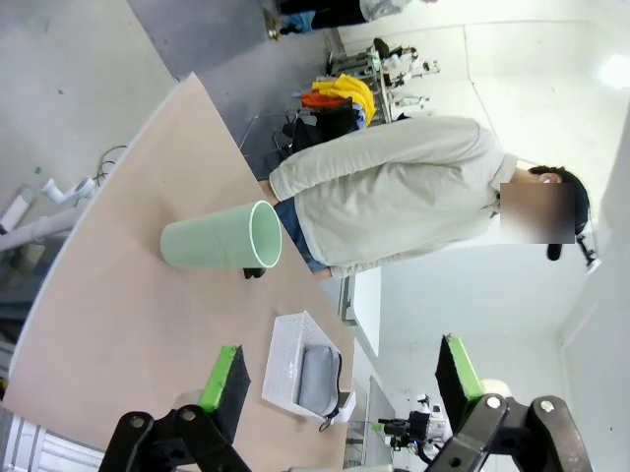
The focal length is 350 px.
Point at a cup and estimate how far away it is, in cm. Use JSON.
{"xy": [221, 236], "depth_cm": 43.0}
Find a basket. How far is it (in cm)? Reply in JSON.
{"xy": [287, 362], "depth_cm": 72.8}
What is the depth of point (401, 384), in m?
3.550
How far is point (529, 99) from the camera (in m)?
4.137
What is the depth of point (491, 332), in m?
3.139
